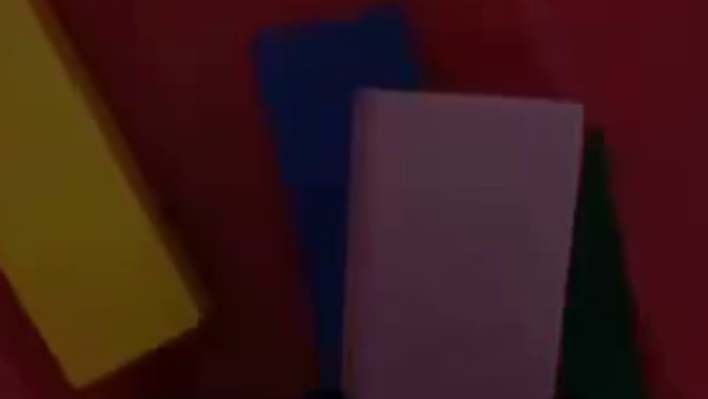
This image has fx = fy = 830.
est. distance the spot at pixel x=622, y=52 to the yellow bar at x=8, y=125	4 in
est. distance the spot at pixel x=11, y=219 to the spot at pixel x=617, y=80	4 in
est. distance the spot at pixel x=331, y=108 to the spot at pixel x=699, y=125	3 in
